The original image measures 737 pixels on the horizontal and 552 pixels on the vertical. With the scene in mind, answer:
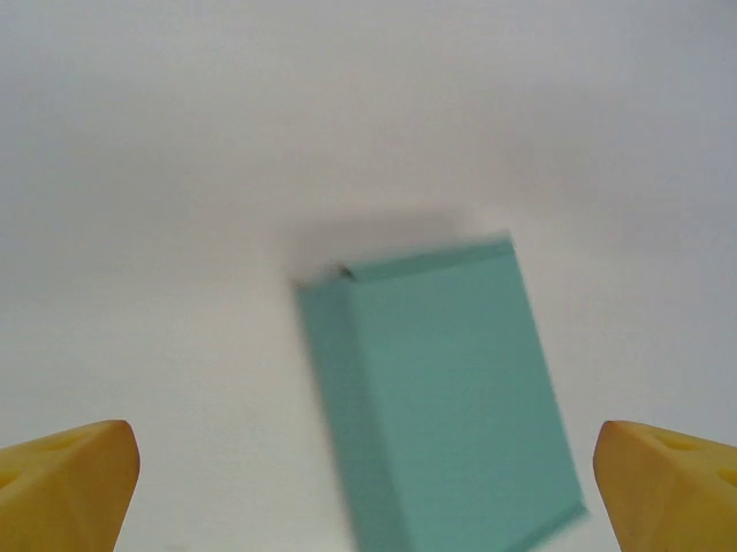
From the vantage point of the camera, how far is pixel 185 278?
0.673 feet

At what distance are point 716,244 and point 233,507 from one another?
44.3cm

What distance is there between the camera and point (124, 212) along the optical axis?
0.200 metres

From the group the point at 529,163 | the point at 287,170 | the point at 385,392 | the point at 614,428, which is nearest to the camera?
the point at 614,428

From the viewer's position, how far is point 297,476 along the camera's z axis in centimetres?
20.9

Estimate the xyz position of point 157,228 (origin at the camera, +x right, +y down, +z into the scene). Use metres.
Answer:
(-0.094, -0.022, 0.204)

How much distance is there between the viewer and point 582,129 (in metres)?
0.348

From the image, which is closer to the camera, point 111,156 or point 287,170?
point 111,156

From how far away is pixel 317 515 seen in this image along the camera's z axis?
210mm

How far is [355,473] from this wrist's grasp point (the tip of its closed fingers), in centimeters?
12.8

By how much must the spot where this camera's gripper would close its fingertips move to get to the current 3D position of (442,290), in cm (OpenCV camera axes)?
(3.4, -2.8, 11.3)

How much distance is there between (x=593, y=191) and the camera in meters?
0.339

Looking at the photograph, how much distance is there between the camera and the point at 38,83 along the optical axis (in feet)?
0.638

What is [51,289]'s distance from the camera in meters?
0.182

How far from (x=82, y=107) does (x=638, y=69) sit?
43.5 cm

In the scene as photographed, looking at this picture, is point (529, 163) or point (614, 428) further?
point (529, 163)

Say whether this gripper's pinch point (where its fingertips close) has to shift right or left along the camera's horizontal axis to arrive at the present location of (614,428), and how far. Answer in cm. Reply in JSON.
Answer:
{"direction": "right", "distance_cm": 4.7}

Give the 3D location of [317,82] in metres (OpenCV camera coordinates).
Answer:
(-0.027, -0.110, 0.255)

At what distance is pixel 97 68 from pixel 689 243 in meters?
0.442

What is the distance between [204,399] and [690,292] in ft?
1.251

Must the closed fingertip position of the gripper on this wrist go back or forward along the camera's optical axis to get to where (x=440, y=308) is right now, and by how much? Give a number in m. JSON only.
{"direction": "forward", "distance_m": 0.111}

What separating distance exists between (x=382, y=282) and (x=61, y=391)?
13.6 centimetres

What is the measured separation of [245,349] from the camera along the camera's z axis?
210 mm

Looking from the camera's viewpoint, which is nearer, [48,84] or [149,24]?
[48,84]

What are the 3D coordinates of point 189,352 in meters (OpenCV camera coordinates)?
(-0.078, 0.034, 0.200)

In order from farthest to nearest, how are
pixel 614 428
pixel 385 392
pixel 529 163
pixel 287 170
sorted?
pixel 529 163 → pixel 287 170 → pixel 385 392 → pixel 614 428

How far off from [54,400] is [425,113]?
0.806 feet
